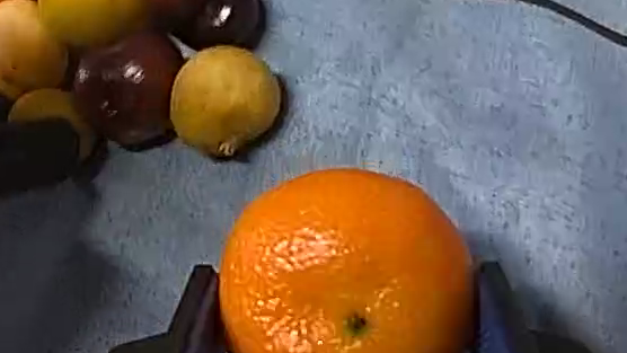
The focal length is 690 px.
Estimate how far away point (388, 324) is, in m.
0.10
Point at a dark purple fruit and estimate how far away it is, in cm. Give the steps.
Pixel: (206, 3)
Edge pixels: (152, 0), (259, 0)
Size in the image = 259 - 152 = 107 px
Physical size ~ 3.0 cm
Distance from the camera = focal length * physical size / size in the image = 690 * 3.0 / 107 = 19.3 cm
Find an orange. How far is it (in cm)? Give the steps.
Pixel: (345, 294)
Edge pixels: (219, 296), (473, 296)
Size in the image = 473 - 219 = 254 px
Physical size ~ 4.2 cm
Distance from the camera = focal length * physical size / size in the image = 690 * 4.2 / 254 = 11.4 cm
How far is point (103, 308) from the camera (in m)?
0.17
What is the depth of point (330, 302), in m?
0.10
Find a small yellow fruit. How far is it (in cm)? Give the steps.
Pixel: (226, 96)
Edge pixels: (182, 140), (261, 61)
Size in the image = sqrt((261 - 182)**2 + (140 - 61)**2) = 112 px
Physical size ~ 2.8 cm
Distance from the camera = focal length * physical size / size in the image = 690 * 2.8 / 112 = 17.2 cm
